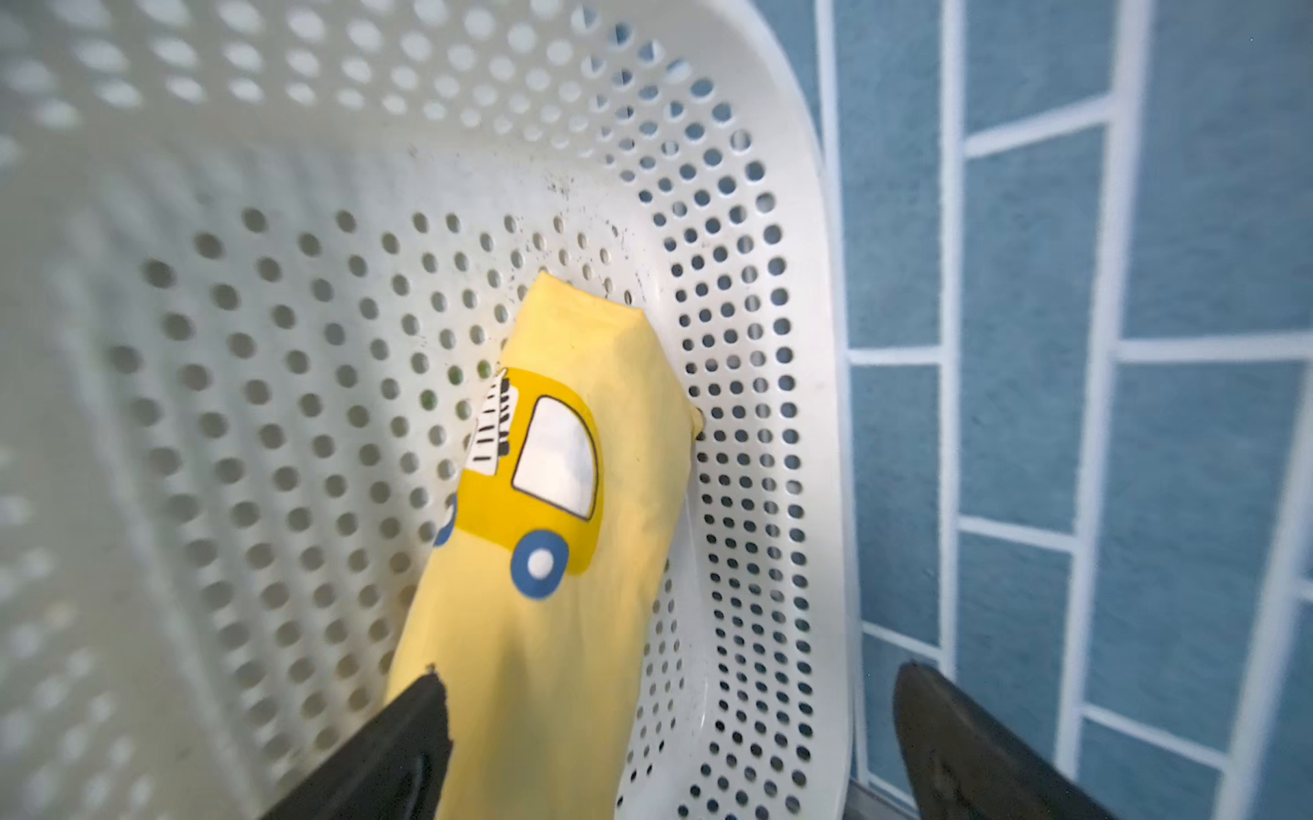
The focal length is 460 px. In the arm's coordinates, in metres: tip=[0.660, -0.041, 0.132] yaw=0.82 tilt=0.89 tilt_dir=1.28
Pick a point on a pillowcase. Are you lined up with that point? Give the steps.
Pillowcase: at (554, 531)
Going straight down, the gripper lands at: (500, 583)
Gap right in the image ≈ 0.017 m
Gap up in the image ≈ 0.011 m
Image right, in the arm's axes = (cos(yaw), sin(yaw)) = (cos(0.82), sin(0.82)) = (0.682, 0.731)
Image up, in the arm's axes = (-sin(yaw), cos(yaw)) = (-0.731, 0.682)
Move = gap right × image right + gap up × image up = 0.017 × (0.682, 0.731) + 0.011 × (-0.731, 0.682) = (0.004, 0.020) m
Goal = tip + move = (0.660, -0.041) + (0.004, 0.020) = (0.664, -0.021) m
Length of the move = √(0.004² + 0.020²) = 0.02040 m
Lined up (within 0.02 m)? 0.02040 ≥ 0.02, so no
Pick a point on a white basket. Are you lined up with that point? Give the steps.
White basket: at (816, 283)
Going straight down, the gripper lands at: (500, 583)
Gap right in the image ≈ 0.112 m
Gap up in the image ≈ 0.092 m
Image right, in the arm's axes = (cos(yaw), sin(yaw)) = (cos(0.82), sin(0.82)) = (0.682, 0.731)
Image up, in the arm's axes = (-sin(yaw), cos(yaw)) = (-0.731, 0.682)
Move = gap right × image right + gap up × image up = 0.112 × (0.682, 0.731) + 0.092 × (-0.731, 0.682) = (0.009, 0.145) m
Goal = tip + move = (0.660, -0.041) + (0.009, 0.145) = (0.669, 0.104) m
Length of the move = √(0.009² + 0.145²) = 0.145 m
Lined up (within 0.02 m)? 0.145 ≥ 0.02, so no
